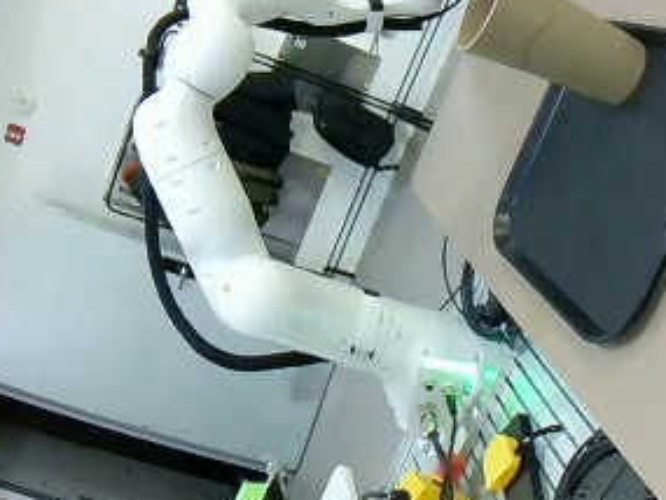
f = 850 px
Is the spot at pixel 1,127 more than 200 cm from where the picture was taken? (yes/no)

Yes

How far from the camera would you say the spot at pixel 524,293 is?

Depth: 80.5 cm.

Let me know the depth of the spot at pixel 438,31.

Estimated at 449.6 cm.

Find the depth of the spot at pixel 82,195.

458.2 cm, roughly.

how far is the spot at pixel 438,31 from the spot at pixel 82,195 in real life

That's roughly 214.6 cm.

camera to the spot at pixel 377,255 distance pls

Maybe 459.3 cm.

